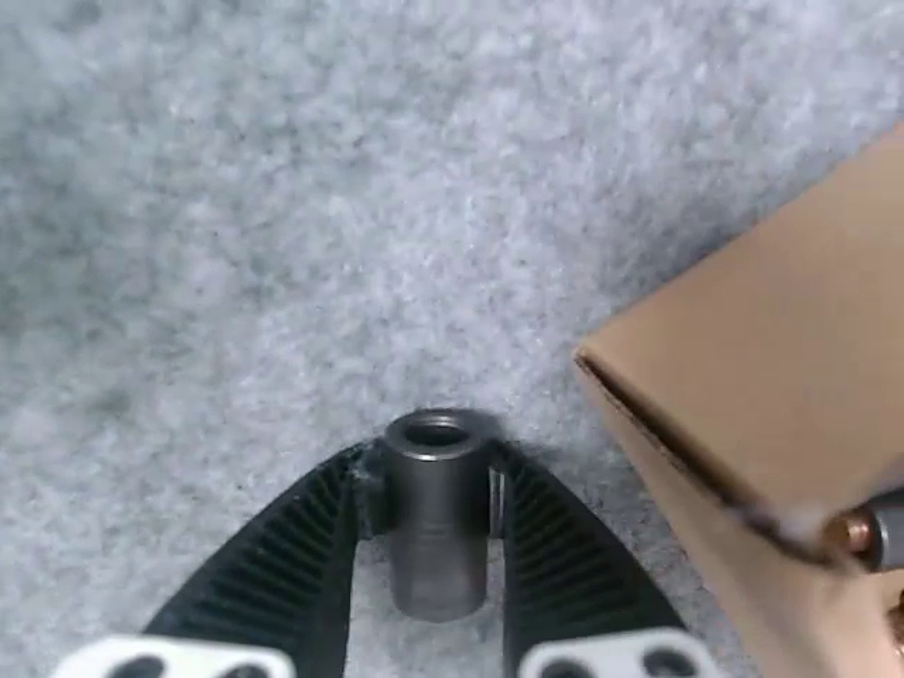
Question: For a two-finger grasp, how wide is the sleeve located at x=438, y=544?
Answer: approximately 19 mm

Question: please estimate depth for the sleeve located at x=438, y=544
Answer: approximately 108 mm

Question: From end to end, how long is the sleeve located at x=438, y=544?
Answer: approximately 38 mm

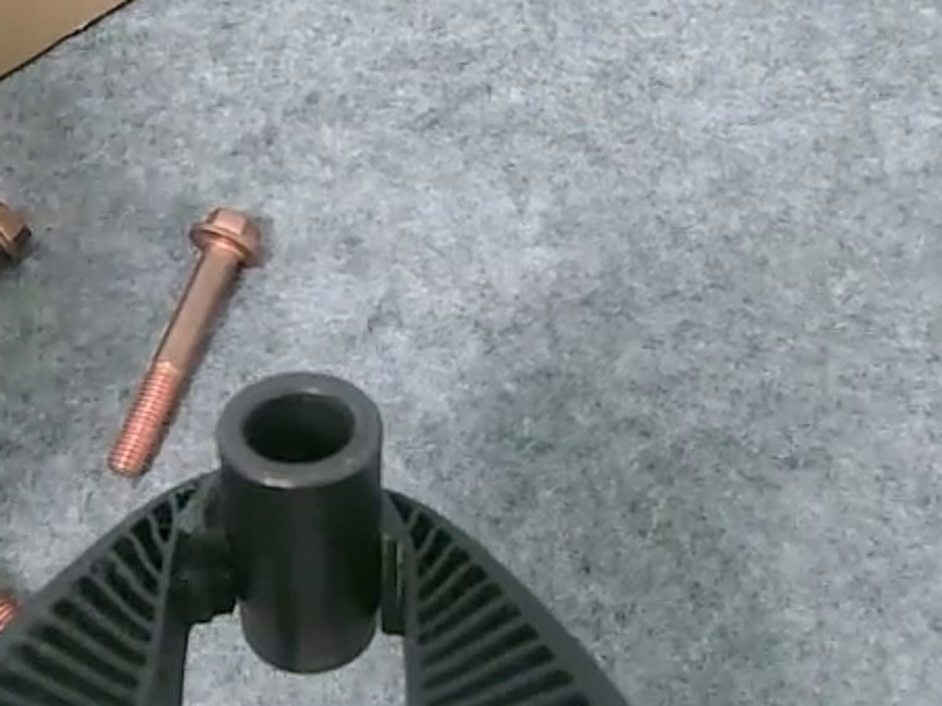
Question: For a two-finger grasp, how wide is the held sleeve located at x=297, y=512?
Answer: approximately 19 mm

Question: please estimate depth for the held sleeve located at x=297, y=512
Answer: approximately 108 mm

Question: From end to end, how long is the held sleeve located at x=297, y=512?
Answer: approximately 41 mm

